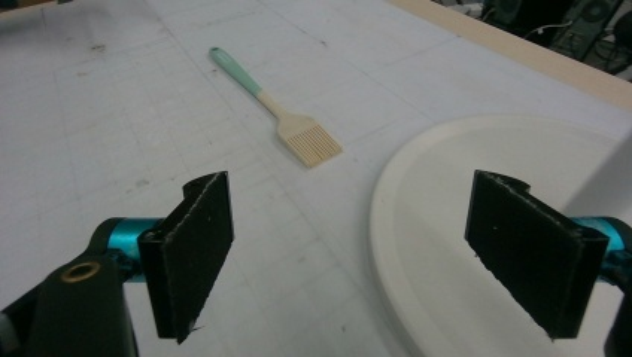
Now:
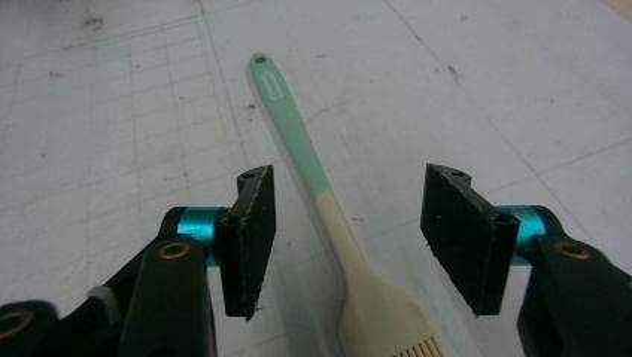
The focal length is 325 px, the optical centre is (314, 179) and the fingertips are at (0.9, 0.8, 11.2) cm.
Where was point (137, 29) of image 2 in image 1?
[130, 47]
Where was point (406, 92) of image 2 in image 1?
[299, 54]
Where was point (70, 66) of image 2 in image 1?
[91, 68]
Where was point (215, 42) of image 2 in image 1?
[184, 47]
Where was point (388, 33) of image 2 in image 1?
[287, 31]
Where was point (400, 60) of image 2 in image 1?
[295, 42]
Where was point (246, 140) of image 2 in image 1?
[216, 85]
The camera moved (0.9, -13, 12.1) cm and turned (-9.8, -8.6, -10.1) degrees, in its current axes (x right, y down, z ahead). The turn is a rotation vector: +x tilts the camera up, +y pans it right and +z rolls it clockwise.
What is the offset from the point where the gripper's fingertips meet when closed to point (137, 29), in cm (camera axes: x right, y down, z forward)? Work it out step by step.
In image 1: (130, 47)
Lens distortion: small
With the camera's turn undone = (130, 47) rotated by (9.8, 8.6, 10.1) degrees = (207, -39)
Shift in x = 207 - 137 = 70 px
Pixels from centre = 207 - 314 = -107 px
Depth = (focal length * move right - pixels from centre * move ahead) / shift = (325 * 0.9 - (-107) * 12.1) / 70 = (292.5 - (-1294.7)) / 70 = 1587.2 / 70 = 22.7 cm
Right of the camera ~ -12.5 cm
Down from the camera ~ -10.6 cm
Offset = (right, down, depth) - fingertips = (-12.5, -10.6, 22.7) - (0.9, 0.8, 11.2) = (-13.4, -11.4, 11.5) cm
Would closing now pinch that exact spot? no
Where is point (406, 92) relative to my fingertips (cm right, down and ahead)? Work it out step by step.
In image 1: (299, 54)
Lens distortion: small
With the camera's turn undone = (299, 54) rotated by (9.8, 8.6, 10.1) degrees = (378, -13)
Shift in y = -13 - 92 = -105 px
Pixels from centre = -13 - 179 = -192 px
Depth = (focal length * move down - pixels from centre * move ahead) / shift = (325 * (-13) - (-192) * 12.1) / (-105) = (-4225 - (-2323.2)) / (-105) = -1901.8 / (-105) = 18.1 cm
Right of the camera = (x - centre x) * depth / focal length = (406 - 314) * 18.1 / 325 = 5.1 cm
Down from the camera = (y - centre y) * depth / focal length = (92 - 179) * 18.1 / 325 = -4.8 cm
Offset = (right, down, depth) - fingertips = (5.1, -4.8, 18.1) - (0.9, 0.8, 11.2) = (4.2, -5.6, 6.9) cm
Would closing now pinch that exact spot? no
